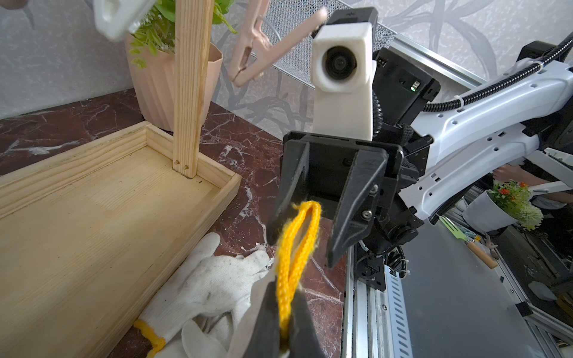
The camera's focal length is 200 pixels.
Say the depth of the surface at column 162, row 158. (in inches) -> About 17.2 in.
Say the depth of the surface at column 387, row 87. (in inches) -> About 8.0 in.
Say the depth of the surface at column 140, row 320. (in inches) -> About 9.5 in.
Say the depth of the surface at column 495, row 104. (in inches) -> About 10.3 in.
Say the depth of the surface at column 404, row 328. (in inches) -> About 14.9 in.
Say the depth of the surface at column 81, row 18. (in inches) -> About 17.3 in.
